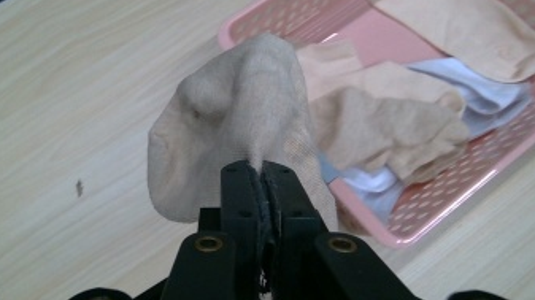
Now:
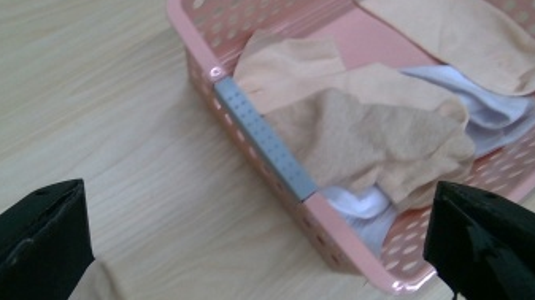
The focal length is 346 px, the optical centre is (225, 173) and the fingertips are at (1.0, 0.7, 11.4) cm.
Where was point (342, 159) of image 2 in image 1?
[358, 147]
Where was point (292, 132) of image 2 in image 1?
[317, 124]
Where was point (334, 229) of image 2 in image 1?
[350, 203]
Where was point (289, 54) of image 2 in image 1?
[313, 57]
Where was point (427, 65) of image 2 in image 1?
[434, 59]
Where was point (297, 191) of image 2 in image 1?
[323, 176]
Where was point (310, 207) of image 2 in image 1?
[333, 187]
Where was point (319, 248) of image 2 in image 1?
[342, 218]
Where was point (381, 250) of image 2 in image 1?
[389, 216]
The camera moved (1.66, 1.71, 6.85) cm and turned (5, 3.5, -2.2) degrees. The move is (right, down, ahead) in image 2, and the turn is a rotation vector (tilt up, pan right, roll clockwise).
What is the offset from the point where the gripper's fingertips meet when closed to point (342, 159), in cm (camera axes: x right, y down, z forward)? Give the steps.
Same point in image 1: (358, 147)
Lens distortion: small
With the camera's turn undone = (358, 147) rotated by (-5, -3.5, 2.2) degrees = (334, 182)
Shift in y = 182 − 159 = 23 px
Pixels from centre = 182 − 173 = 9 px
Depth = (focal length × move down − pixels from centre × move ahead) ÷ shift = (346 × 1.71 − 9 × 6.85) ÷ 23 = (591.66 − 61.65) ÷ 23 = 530.01 ÷ 23 = 23.0 cm
Right of the camera = (x − centre x) × depth ÷ focal length = (342 − 225) × 23.0 ÷ 346 = 7.8 cm
Down from the camera = (y − centre y) × depth ÷ focal length = (159 − 173) × 23.0 ÷ 346 = -0.9 cm
Offset = (right, down, depth) − fingertips = (7.8, -0.9, 23.0) − (1.0, 0.7, 11.4) = (6.8, -1.6, 11.6) cm
Is that point where the fingertips would close? no
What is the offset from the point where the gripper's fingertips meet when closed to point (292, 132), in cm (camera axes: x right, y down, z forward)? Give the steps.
Same point in image 1: (317, 124)
Lens distortion: small
With the camera's turn undone = (317, 124) rotated by (-5, -3.5, 2.2) degrees = (295, 158)
Shift in y = 158 − 132 = 26 px
Pixels from centre = 158 − 173 = -15 px
Depth = (focal length × move down − pixels from centre × move ahead) ÷ shift = (346 × 1.71 − (-15) × 6.85) ÷ 26 = (591.66 − (-102.75)) ÷ 26 = 694.41 ÷ 26 = 26.7 cm
Right of the camera = (x − centre x) × depth ÷ focal length = (292 − 225) × 26.7 ÷ 346 = 5.2 cm
Down from the camera = (y − centre y) × depth ÷ focal length = (132 − 173) × 26.7 ÷ 346 = -3.2 cm
Offset = (right, down, depth) − fingertips = (5.2, -3.2, 26.7) − (1.0, 0.7, 11.4) = (4.2, -3.9, 15.3) cm
Is that point where the fingertips would close? no
